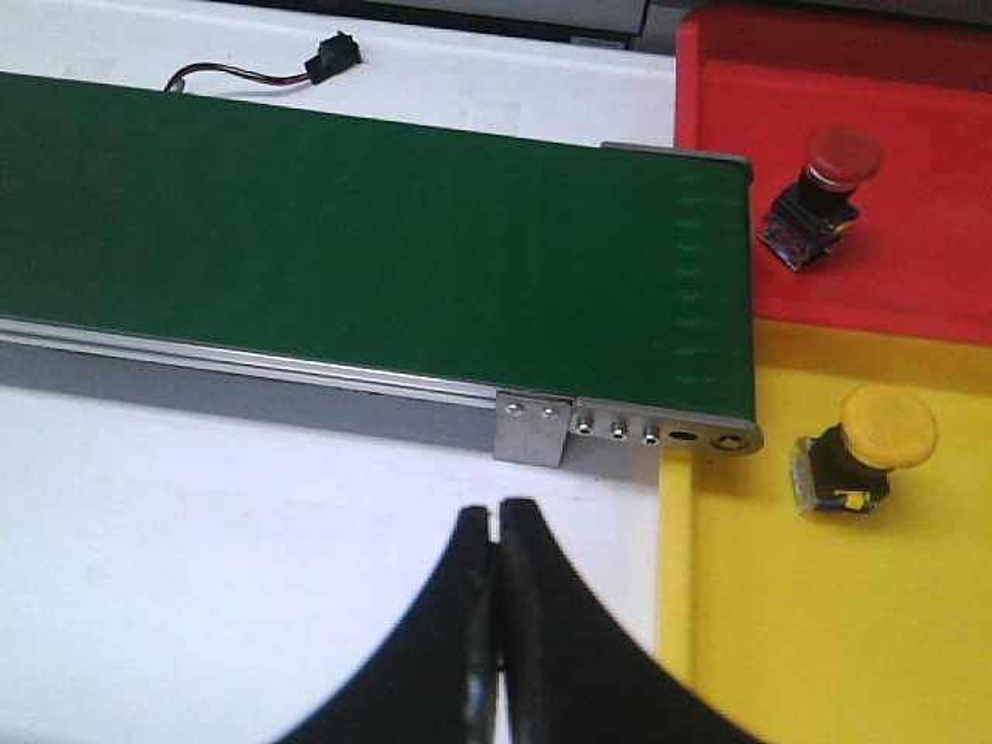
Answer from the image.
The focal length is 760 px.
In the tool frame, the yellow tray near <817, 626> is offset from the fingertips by 14.2 centimeters to the right, 16.0 centimeters down and 17.4 centimeters forward.
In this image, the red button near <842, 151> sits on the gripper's right.
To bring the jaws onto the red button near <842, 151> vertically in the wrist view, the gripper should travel 3.2 centimeters up.
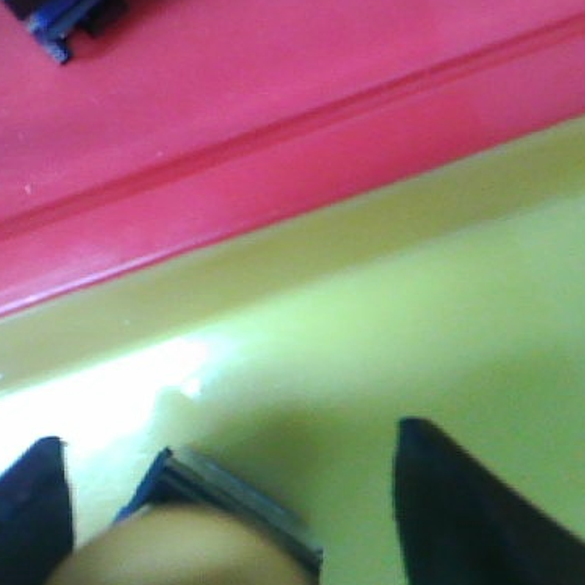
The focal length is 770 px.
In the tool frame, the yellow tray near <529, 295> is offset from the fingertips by 6.3 centimeters to the right, 0.9 centimeters up and 5.5 centimeters forward.
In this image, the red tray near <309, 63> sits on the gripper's right.
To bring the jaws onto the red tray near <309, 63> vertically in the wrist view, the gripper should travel 5.5 centimeters up.
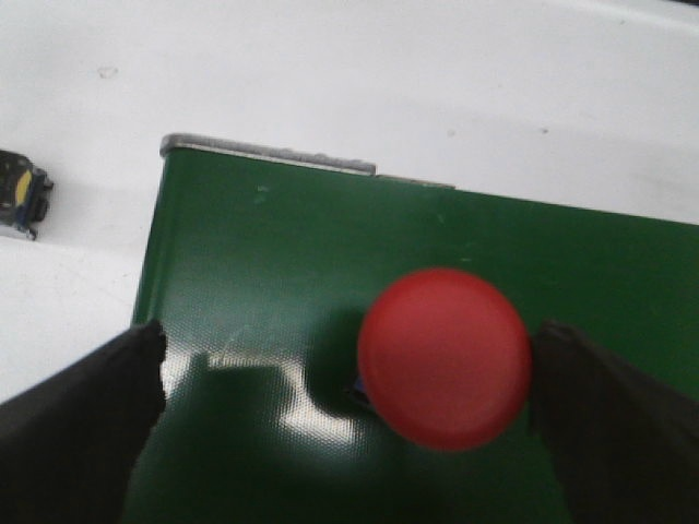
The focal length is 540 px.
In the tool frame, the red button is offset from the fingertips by 2.0 centimeters to the right, 0.8 centimeters up and 0.1 centimeters forward.
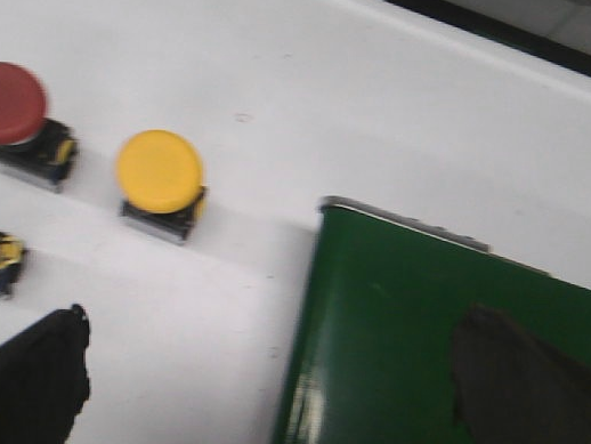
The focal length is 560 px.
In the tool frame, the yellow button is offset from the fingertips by 4.9 centimeters to the left, 0.7 centimeters up and 14.3 centimeters forward.
